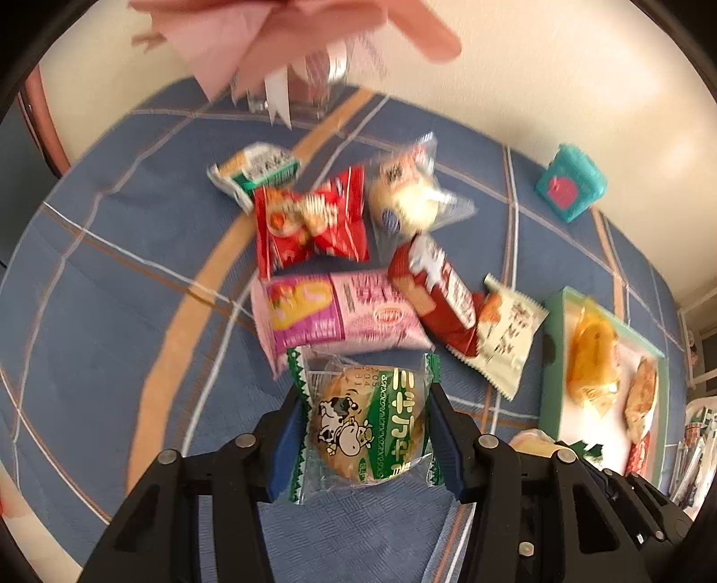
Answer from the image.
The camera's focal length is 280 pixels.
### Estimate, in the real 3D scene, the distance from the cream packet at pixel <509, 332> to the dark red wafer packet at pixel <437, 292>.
8cm.

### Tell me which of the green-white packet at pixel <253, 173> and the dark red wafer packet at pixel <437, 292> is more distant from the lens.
The green-white packet.

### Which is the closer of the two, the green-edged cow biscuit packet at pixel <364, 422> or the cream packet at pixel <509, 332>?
The green-edged cow biscuit packet.

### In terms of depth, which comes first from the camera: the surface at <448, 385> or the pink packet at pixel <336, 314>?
The pink packet at pixel <336, 314>.

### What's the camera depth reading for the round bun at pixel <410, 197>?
19cm.

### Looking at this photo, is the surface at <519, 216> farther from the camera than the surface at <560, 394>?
Yep.

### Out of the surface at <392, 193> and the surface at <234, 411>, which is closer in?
The surface at <234, 411>.

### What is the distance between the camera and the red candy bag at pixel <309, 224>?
16cm.

